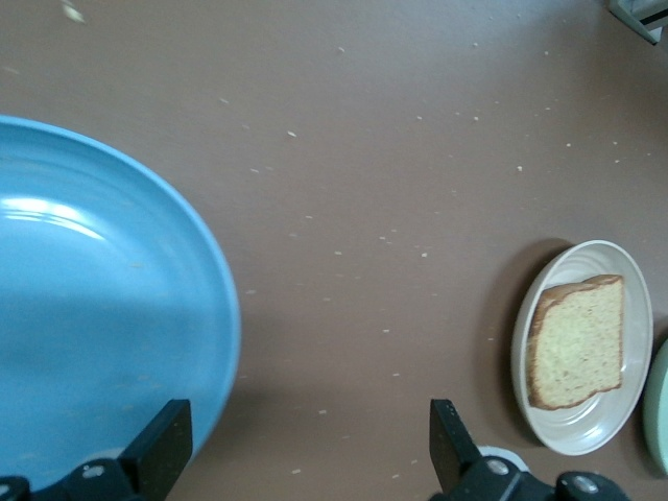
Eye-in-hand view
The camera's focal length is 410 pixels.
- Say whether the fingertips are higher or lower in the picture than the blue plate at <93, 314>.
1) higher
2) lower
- 2
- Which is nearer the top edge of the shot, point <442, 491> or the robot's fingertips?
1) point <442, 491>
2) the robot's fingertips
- 2
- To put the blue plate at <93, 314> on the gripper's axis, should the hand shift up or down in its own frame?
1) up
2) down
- 1
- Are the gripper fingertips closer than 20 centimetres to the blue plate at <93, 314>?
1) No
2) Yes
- 2
